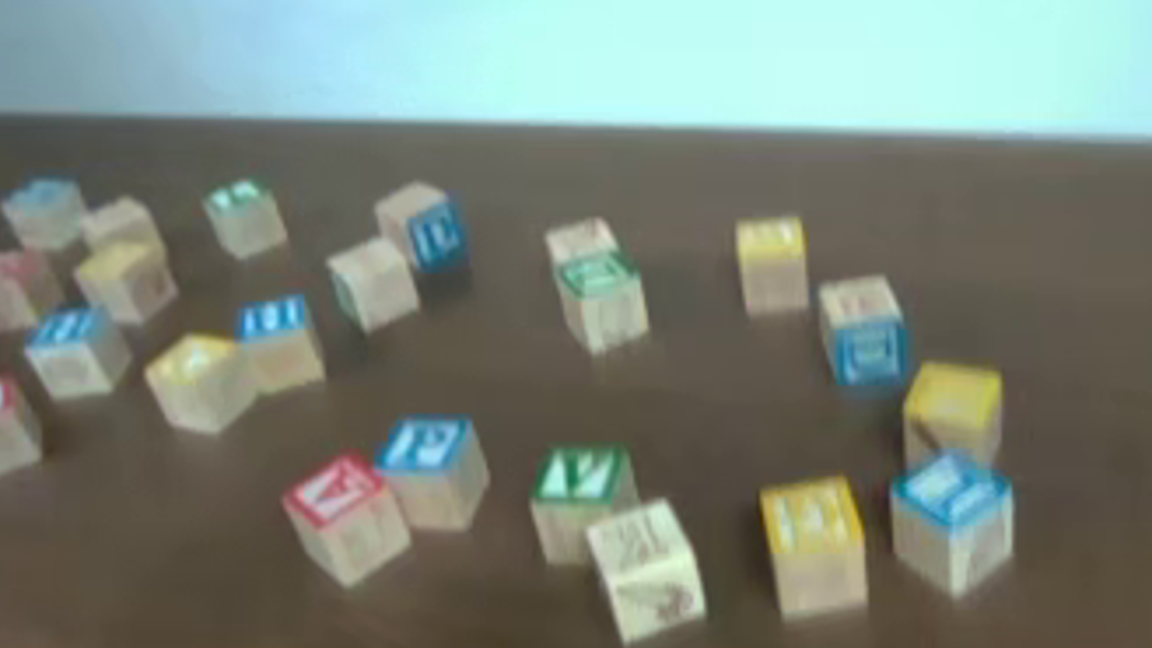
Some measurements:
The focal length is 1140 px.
> Is the block at pixel (950, 499) over 26 millimeters across? Return a boolean.
true
> which way should the yellow cube at pixel (950, 418) move sideways to be horizontally centered in the image? one word please.
left
